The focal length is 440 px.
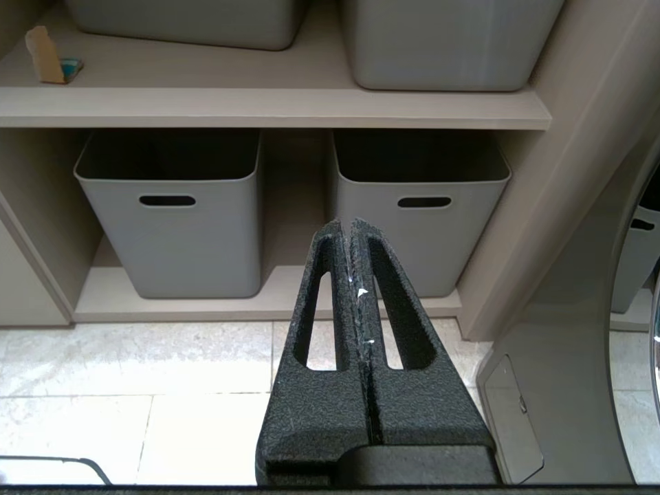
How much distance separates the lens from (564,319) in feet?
1.763

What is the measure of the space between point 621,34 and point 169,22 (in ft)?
1.794

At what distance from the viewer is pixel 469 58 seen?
21.02 inches

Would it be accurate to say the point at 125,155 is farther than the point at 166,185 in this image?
Yes

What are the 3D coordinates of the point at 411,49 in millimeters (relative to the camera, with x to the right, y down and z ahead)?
(97, -235, 522)

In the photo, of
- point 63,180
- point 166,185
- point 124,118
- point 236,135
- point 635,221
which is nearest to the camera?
point 635,221

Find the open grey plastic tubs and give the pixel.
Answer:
(171, 205)

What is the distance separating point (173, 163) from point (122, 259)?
0.800 feet

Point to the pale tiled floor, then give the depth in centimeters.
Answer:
[75,384], 72.6 centimeters

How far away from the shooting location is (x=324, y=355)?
0.804 metres

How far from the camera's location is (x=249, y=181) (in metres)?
0.609

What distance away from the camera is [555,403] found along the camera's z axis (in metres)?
0.541

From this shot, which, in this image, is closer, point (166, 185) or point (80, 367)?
point (166, 185)

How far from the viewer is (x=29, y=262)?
62.9 cm

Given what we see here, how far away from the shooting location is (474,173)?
2.458 ft

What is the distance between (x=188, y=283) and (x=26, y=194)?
0.941 feet

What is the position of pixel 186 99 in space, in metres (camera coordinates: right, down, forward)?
(-0.177, -0.182, 0.530)

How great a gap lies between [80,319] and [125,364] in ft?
0.410

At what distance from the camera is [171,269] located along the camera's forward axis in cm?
73.7
